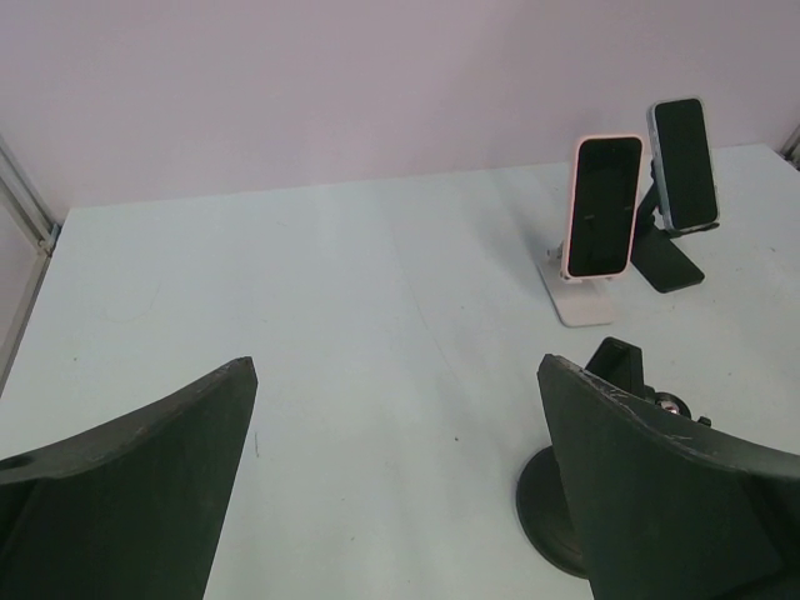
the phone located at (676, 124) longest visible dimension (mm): 148
